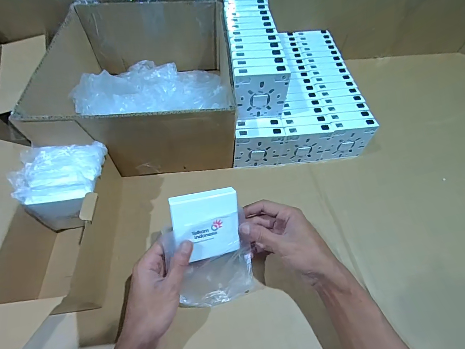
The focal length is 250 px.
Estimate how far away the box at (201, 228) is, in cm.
32.4
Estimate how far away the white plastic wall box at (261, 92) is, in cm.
41.1
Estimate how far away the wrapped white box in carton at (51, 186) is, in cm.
37.3
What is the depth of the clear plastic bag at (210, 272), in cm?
33.6
